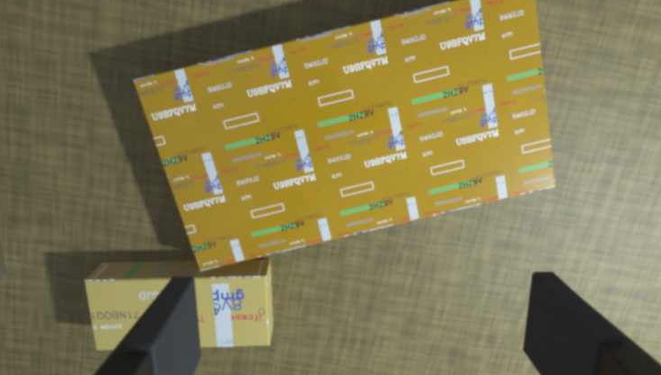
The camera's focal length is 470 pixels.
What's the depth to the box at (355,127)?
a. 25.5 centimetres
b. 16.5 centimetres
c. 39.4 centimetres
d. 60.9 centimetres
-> a
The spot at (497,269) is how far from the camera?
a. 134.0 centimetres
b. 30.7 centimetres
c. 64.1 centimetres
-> b
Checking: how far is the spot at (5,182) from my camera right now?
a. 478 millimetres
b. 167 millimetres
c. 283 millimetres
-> c
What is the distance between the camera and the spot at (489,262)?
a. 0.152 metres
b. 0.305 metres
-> b
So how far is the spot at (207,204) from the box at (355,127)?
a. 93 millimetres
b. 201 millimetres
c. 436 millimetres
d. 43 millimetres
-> a
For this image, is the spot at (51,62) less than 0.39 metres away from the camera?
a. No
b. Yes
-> b
